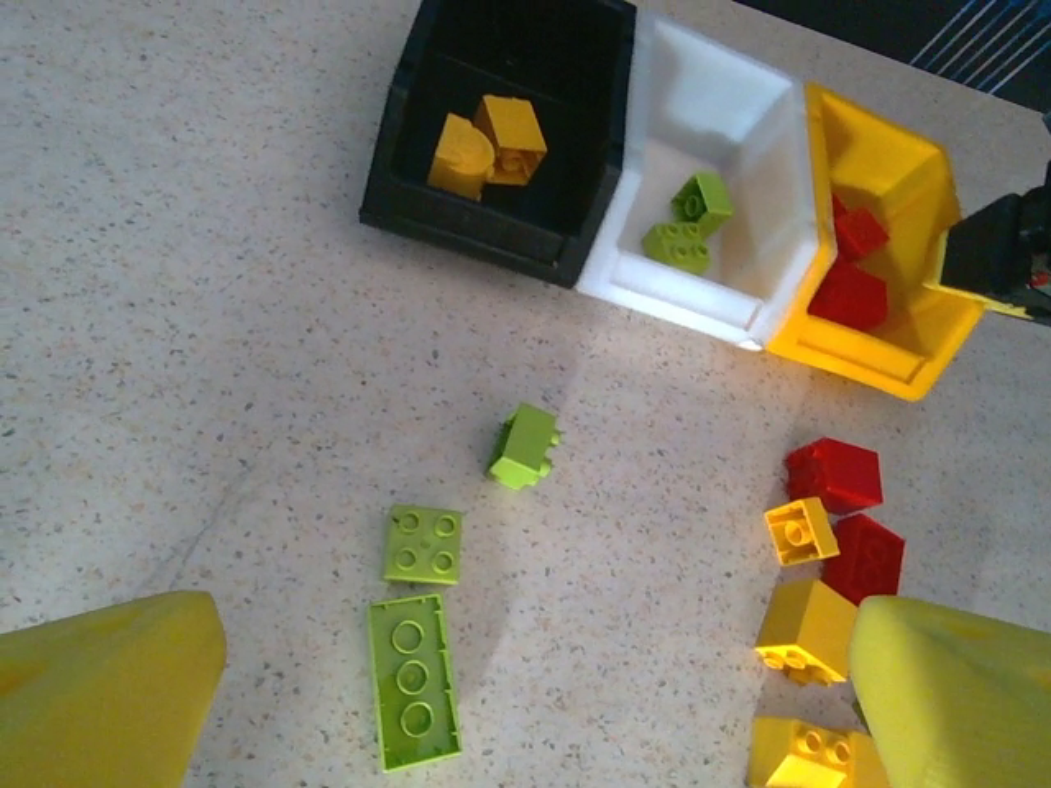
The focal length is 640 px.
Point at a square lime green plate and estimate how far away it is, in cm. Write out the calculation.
Pixel: (422, 544)
Opposite edges: (420, 584), (426, 507)
Span in the image = sqrt((426 - 420)**2 + (584 - 507)**2) = 77 px
True span ~ 3.3 cm
Distance = focal length * true span / span in the image = 640 * 3.3 / 77 = 27.4 cm
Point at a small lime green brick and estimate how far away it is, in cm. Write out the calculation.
Pixel: (526, 447)
Opposite edges: (511, 489), (541, 410)
Span in the image = sqrt((541 - 511)**2 + (489 - 410)**2) = 85 px
True span ~ 4.1 cm
Distance = focal length * true span / span in the image = 640 * 4.1 / 85 = 30.9 cm
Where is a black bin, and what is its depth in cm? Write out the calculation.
Pixel: (493, 247)
Opposite edges: (393, 80), (623, 153)
Span in the image = sqrt((623 - 393)**2 + (153 - 80)**2) = 241 px
True span ~ 11.7 cm
Distance = focal length * true span / span in the image = 640 * 11.7 / 241 = 31.1 cm
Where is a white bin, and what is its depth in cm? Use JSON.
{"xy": [715, 107], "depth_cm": 42.7}
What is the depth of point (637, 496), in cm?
34.4
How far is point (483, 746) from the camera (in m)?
0.271
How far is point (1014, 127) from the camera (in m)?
0.665
